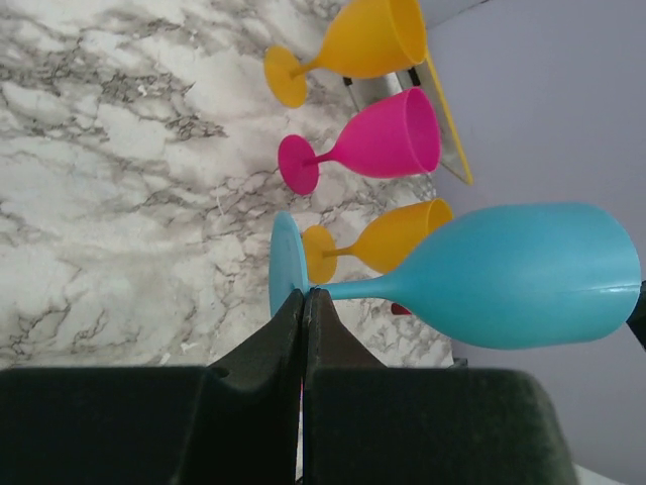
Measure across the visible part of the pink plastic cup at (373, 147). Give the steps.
Actual size ≈ 18.3 cm
Edge pixels: (285, 182), (437, 123)
Size in pixels = sqrt((437 - 285)^2 + (182 - 123)^2) = 163 px
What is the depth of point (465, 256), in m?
0.183
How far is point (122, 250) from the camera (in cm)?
30.9
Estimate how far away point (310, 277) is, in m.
0.489
